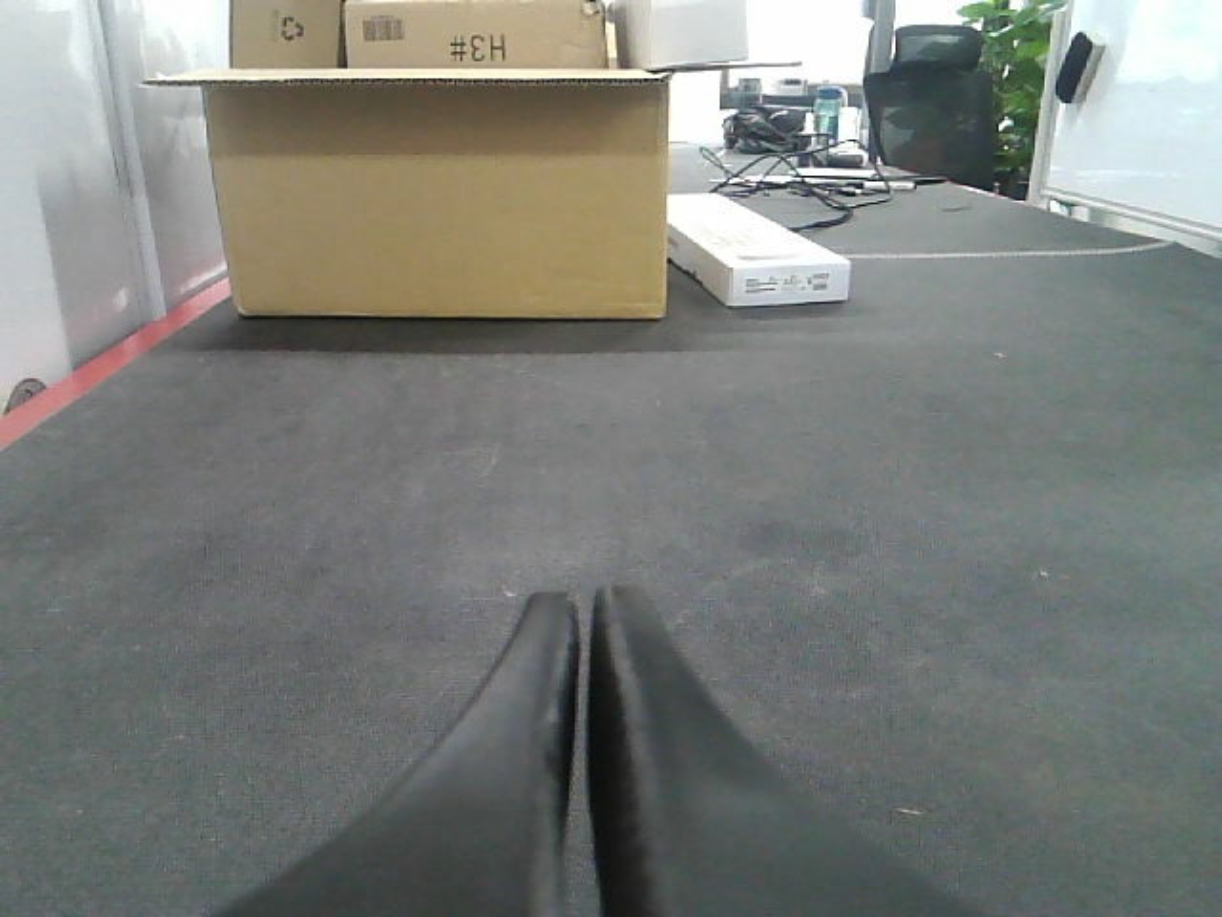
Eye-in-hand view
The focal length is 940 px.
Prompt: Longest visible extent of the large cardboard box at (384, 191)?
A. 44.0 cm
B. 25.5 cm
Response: A

